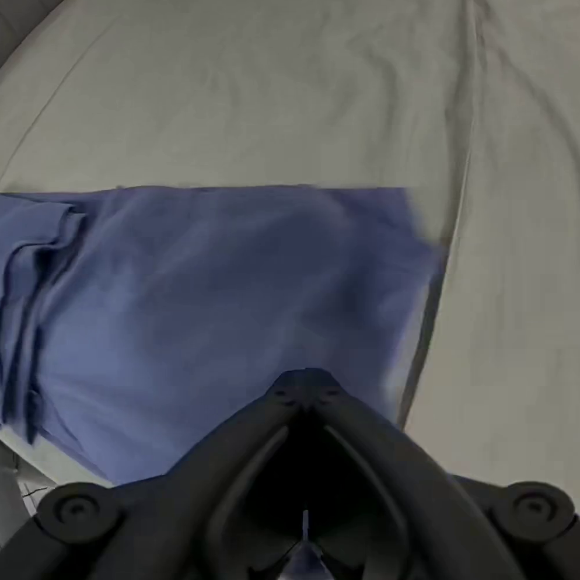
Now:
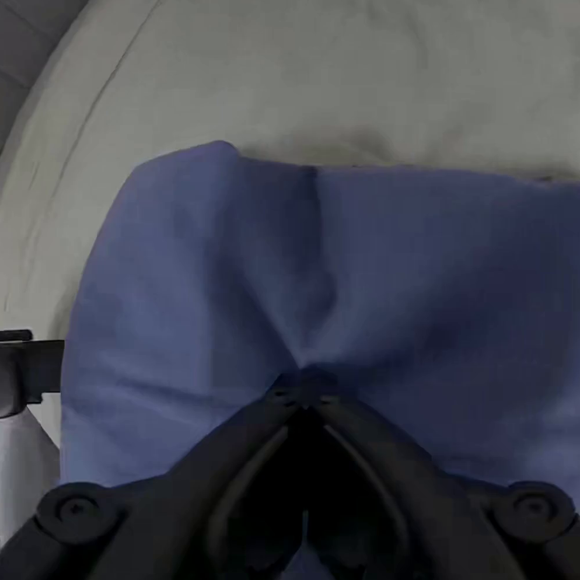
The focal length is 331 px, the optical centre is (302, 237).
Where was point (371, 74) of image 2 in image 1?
[202, 126]
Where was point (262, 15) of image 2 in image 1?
[148, 80]
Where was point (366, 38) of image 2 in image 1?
[205, 101]
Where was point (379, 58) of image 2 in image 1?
[209, 115]
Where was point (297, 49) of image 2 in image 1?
[163, 108]
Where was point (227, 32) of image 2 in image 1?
[123, 92]
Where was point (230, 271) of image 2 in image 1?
[100, 244]
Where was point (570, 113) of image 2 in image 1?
[320, 140]
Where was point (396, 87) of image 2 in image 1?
[214, 133]
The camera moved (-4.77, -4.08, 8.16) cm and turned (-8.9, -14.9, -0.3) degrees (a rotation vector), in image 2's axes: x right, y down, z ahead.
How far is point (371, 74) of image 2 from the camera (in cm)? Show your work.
Same point in image 1: (202, 126)
Lens distortion: too large to triangulate
Estimated depth ≈ 14.6 cm
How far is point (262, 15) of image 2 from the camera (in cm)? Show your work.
Same point in image 1: (148, 80)
Lens distortion: too large to triangulate
Estimated depth ≈ 20.0 cm
